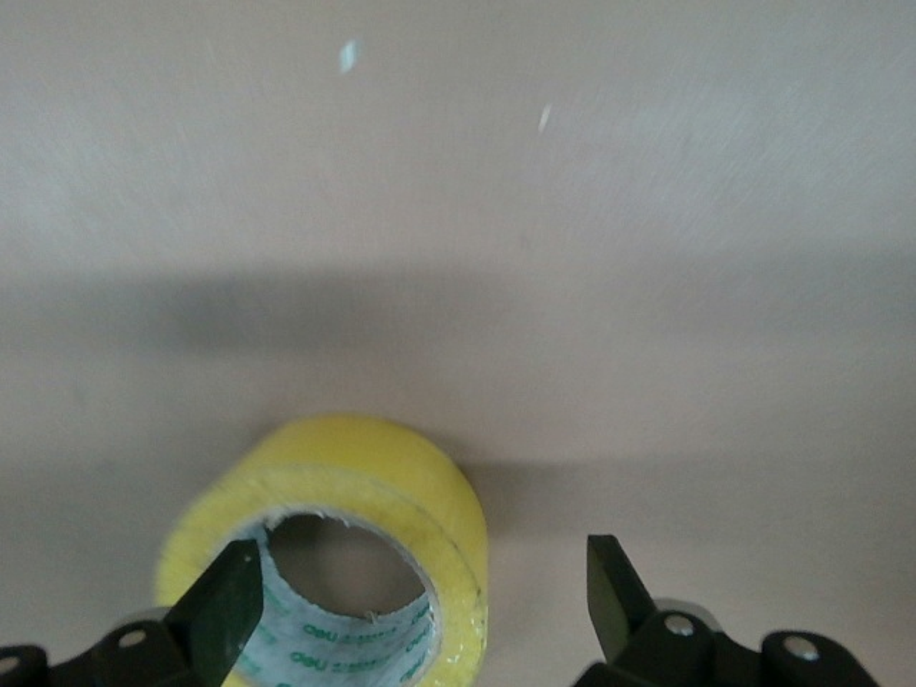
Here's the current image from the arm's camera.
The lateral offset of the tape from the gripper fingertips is 19 mm left.
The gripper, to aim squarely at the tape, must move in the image up.
